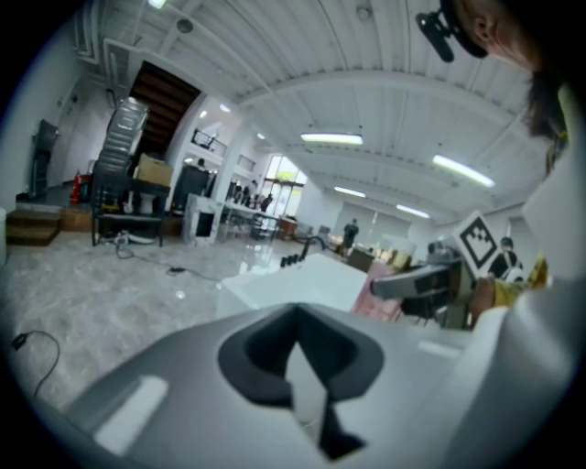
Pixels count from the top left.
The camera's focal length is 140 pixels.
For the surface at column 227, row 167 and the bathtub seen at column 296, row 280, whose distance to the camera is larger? surface at column 227, row 167
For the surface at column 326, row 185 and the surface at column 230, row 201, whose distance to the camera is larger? surface at column 326, row 185
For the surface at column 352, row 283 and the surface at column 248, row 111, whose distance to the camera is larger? surface at column 248, row 111
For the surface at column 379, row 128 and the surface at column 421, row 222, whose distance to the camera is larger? surface at column 421, row 222
